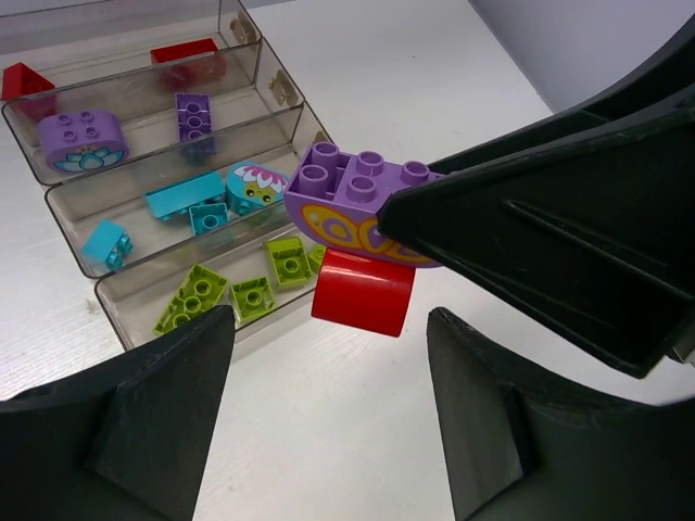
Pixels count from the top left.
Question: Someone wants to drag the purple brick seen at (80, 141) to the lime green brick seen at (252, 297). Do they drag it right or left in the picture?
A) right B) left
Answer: A

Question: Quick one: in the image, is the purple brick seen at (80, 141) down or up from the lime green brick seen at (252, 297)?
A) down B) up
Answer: B

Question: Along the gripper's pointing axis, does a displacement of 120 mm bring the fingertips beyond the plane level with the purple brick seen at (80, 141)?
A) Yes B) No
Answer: B

